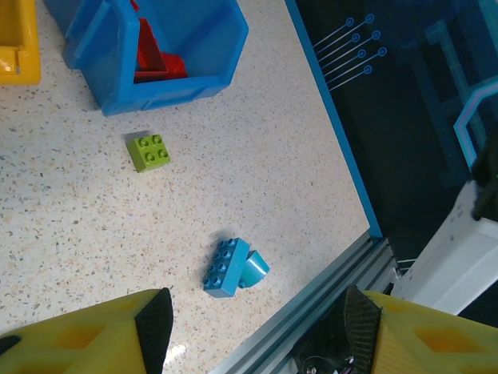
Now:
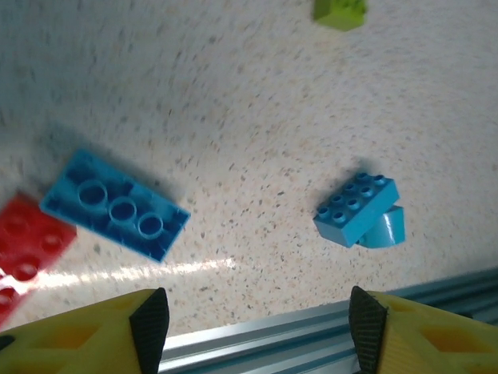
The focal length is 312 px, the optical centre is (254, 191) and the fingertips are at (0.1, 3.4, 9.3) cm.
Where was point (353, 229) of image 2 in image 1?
[228, 283]
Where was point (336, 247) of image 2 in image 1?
[229, 299]
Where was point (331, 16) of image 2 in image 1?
[147, 166]
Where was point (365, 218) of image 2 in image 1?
[233, 271]
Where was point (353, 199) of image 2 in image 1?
[220, 264]
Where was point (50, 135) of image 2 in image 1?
out of view
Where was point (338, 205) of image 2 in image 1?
[213, 272]
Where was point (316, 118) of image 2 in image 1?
[171, 227]
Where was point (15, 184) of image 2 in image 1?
out of view
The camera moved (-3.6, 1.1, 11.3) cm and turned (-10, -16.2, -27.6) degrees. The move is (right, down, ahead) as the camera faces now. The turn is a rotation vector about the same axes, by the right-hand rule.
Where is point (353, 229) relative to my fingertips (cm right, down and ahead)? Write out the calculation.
Same point in image 1: (228, 283)
Lens distortion: small
Corrected for the turn = (228, 283) rotated by (10, 16.2, 27.6) degrees = (287, 227)
Disparity in x = 287 - 353 = -66 px
Pixels from centre = 287 - 254 = 33 px
Depth = (focal length * move right - pixels from centre * move ahead) / disparity = (312 * (-3.6) - 33 * 11.3) / (-66) = (-1123.2 - 372.9) / (-66) = -1496.1 / (-66) = 22.7 cm
Right of the camera = (x - centre x) * depth / focal length = (353 - 254) * 22.7 / 312 = 7.2 cm
Down from the camera = (y - centre y) * depth / focal length = (229 - 191) * 22.7 / 312 = 2.8 cm
From the fingertips = (right, down, depth) - fingertips = (7.2, 2.8, 22.7) - (0.1, 3.4, 9.3) = (7.1, -0.6, 13.4) cm
Between the fingers? no
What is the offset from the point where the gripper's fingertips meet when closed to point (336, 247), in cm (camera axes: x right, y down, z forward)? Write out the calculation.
Same point in image 1: (229, 299)
Lens distortion: small
Corrected for the turn = (229, 299) rotated by (10, 16.2, 27.6) degrees = (281, 240)
Disparity in x = 281 - 336 = -55 px
Pixels from centre = 281 - 254 = 27 px
Depth = (focal length * move right - pixels from centre * move ahead) / disparity = (312 * (-3.6) - 27 * 11.3) / (-55) = (-1123.2 - 305.1) / (-55) = -1428.3 / (-55) = 26.0 cm
Right of the camera = (x - centre x) * depth / focal length = (336 - 254) * 26.0 / 312 = 6.8 cm
Down from the camera = (y - centre y) * depth / focal length = (247 - 191) * 26.0 / 312 = 4.7 cm
From the fingertips = (right, down, depth) - fingertips = (6.8, 4.7, 26.0) - (0.1, 3.4, 9.3) = (6.7, 1.3, 16.7) cm
Between the fingers? no
